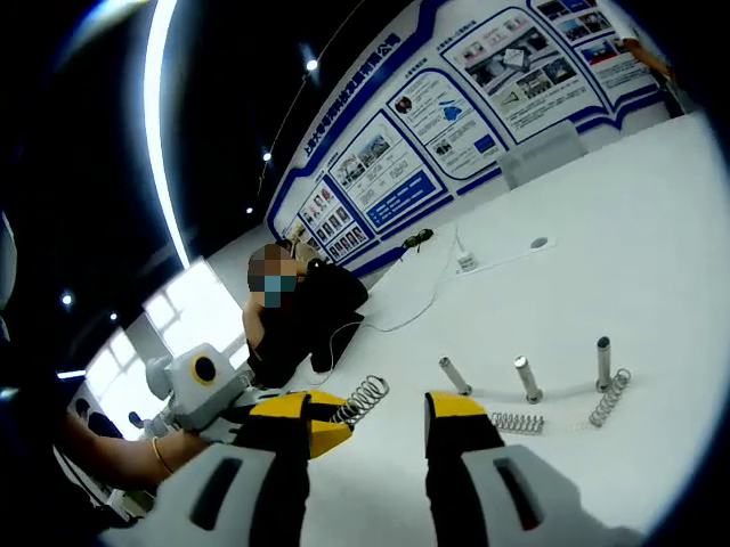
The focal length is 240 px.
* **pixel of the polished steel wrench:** no polished steel wrench visible
